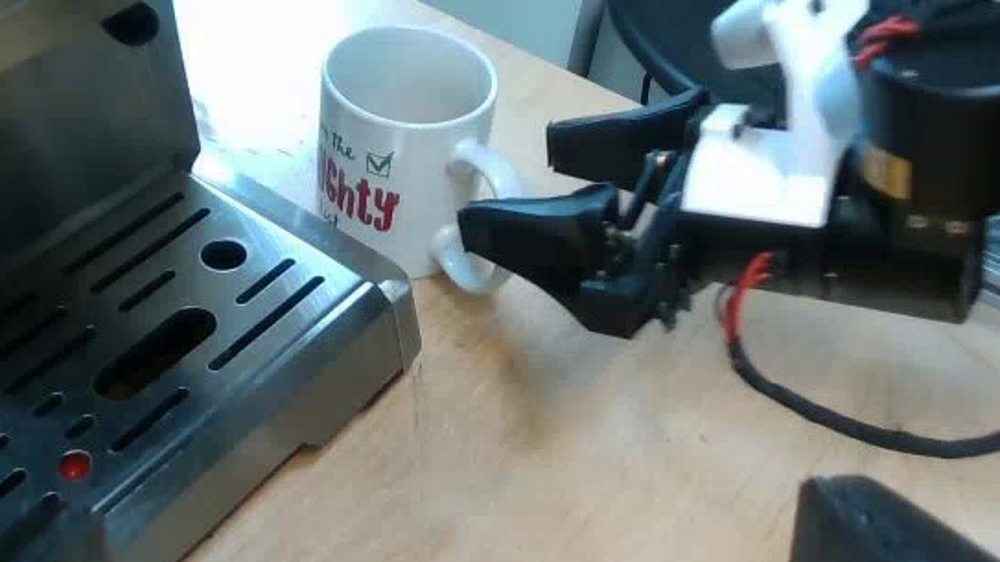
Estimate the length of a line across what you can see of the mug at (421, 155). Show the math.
Actual size ≈ 11.8 cm
Edge pixels: (415, 278), (428, 27)
Size in the image = √((428 - 415)² + (278 - 27)²) = 251 px
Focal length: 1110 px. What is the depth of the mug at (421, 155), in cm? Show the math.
Distance = focal length · actual size / size in the image = 1110 · 11.8 / 251 = 52.2 cm
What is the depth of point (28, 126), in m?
0.418
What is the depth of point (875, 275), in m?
0.393
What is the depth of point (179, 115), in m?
0.487
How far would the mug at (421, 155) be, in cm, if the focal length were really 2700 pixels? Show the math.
Distance = focal length · actual size / size in the image = 2700 · 11.8 / 251 = 126.9 cm
